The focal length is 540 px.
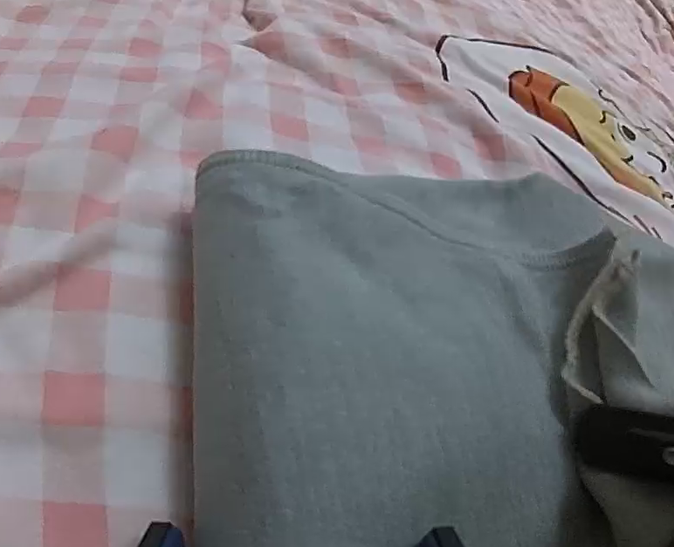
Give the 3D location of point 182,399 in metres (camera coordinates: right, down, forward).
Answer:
(-0.041, 0.033, 0.135)

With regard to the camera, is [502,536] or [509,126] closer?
[502,536]

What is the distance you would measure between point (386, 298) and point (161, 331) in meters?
0.064

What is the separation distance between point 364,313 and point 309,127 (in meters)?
0.122

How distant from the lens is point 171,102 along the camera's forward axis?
21.8 centimetres

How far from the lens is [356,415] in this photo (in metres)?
0.124

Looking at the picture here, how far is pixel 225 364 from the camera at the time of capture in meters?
0.124

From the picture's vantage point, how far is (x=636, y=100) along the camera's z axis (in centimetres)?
53.0

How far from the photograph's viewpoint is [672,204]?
0.374 m

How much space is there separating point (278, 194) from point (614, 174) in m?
0.294

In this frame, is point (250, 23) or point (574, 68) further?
point (574, 68)

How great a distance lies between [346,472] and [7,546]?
8.3 centimetres

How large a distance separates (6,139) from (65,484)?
0.143m

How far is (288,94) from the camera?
251 millimetres

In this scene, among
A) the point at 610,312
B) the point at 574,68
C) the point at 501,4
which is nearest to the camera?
the point at 610,312

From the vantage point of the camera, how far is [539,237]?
21.6 cm

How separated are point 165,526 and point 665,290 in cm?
24.6

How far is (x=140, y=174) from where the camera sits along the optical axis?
7.19 inches

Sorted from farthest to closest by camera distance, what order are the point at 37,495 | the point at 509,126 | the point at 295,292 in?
the point at 509,126, the point at 295,292, the point at 37,495

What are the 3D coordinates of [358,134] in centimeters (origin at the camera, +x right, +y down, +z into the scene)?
(1.0, -6.6, 24.7)

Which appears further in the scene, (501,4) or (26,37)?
(501,4)

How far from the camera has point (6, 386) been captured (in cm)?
12.0

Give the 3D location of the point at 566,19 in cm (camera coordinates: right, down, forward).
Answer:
(33.5, -39.4, 68.5)
